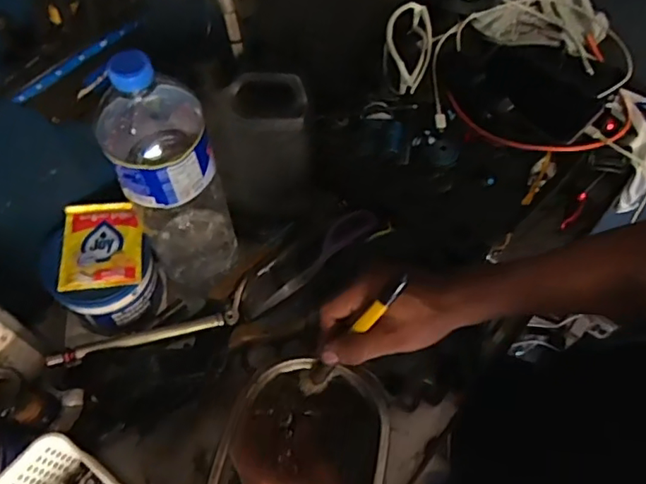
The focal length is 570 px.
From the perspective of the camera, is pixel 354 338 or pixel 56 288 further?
pixel 56 288

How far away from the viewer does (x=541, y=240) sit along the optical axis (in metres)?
0.677

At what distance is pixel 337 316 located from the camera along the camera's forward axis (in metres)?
0.494

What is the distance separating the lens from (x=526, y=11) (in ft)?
2.434

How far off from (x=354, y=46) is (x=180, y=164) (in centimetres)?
36.3

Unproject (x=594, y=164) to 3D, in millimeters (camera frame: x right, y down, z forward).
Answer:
(332, -96, 697)

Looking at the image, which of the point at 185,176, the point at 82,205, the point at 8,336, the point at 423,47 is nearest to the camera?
the point at 185,176

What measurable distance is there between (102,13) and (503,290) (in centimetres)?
39.0

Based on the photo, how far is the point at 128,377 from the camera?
1.876ft

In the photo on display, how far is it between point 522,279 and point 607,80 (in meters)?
0.352

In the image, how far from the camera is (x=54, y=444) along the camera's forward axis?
501mm

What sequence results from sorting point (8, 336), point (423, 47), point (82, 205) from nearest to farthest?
point (8, 336)
point (82, 205)
point (423, 47)

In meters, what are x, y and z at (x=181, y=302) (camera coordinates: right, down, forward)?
(-0.161, 0.068, 0.639)

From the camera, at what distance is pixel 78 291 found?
55.3 cm

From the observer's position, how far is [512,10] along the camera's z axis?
74.0 centimetres

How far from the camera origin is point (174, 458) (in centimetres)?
56.9

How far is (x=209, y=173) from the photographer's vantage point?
1.631ft

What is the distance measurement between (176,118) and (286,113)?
11.7 centimetres

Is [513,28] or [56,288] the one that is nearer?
[56,288]

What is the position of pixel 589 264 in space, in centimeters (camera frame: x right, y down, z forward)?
(21.5, 1.8, 45.9)

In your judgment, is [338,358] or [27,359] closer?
[338,358]

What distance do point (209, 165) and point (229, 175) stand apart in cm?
13.5

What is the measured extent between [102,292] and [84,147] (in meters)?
0.143
